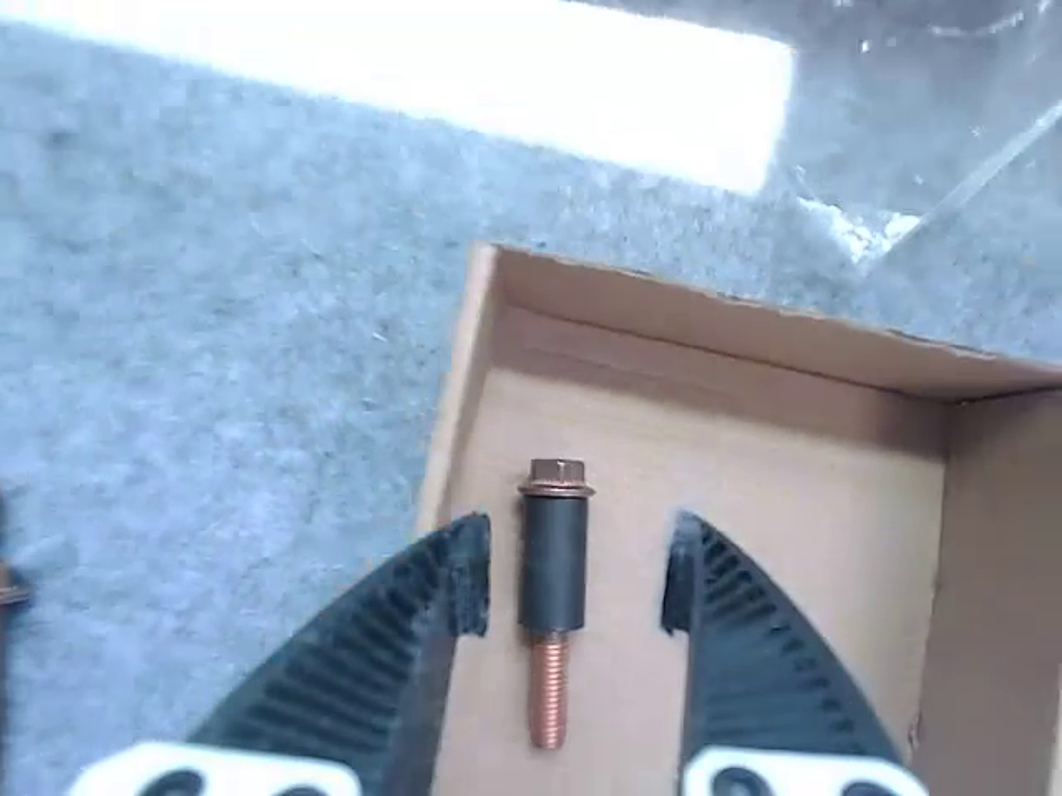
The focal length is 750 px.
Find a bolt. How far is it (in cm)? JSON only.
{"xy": [555, 490], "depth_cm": 19.2}
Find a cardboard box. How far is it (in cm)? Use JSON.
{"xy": [883, 465], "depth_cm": 21.9}
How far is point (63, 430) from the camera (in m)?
0.201
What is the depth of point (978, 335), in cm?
22.9
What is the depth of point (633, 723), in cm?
20.6
